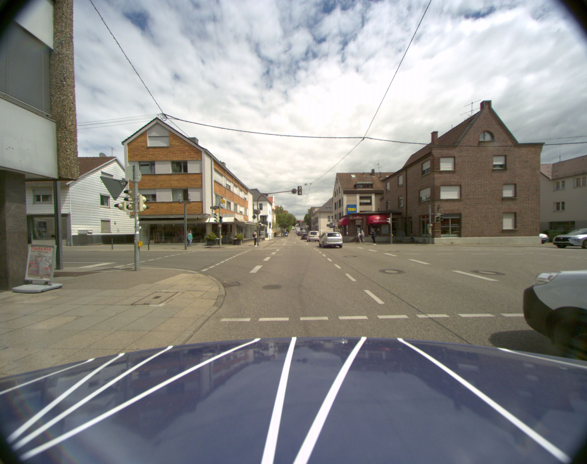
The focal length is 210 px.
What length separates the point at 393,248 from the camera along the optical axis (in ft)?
60.0

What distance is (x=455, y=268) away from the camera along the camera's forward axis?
8.74 metres

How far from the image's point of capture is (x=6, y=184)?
4.90 m

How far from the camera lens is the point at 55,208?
788 centimetres

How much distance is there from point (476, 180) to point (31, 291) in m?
30.6

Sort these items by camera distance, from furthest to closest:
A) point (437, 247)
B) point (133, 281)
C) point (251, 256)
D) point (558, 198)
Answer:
point (558, 198)
point (437, 247)
point (251, 256)
point (133, 281)

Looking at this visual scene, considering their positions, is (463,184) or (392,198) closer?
(463,184)

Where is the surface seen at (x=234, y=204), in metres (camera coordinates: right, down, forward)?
(-8.94, -4.49, 30.82)

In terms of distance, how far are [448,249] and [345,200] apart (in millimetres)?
28109

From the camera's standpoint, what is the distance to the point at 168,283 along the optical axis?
21.2ft

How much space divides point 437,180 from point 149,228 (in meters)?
31.3

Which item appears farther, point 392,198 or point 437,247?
point 392,198

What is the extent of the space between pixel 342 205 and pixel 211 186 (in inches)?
1211

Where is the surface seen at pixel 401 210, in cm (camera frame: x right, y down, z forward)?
(1459, -323, 2823)

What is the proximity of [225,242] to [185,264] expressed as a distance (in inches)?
560

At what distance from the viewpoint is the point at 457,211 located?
2119cm

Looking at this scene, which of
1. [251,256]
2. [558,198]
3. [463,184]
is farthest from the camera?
[558,198]

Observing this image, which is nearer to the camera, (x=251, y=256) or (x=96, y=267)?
(x=96, y=267)

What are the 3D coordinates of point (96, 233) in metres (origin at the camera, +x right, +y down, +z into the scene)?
(-21.16, -0.08, 21.97)

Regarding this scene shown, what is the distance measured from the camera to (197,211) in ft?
67.5

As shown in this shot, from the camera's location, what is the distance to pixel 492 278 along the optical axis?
7.02 metres

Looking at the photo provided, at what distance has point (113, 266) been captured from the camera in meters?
10.0

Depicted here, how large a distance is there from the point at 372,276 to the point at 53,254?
30.1 feet
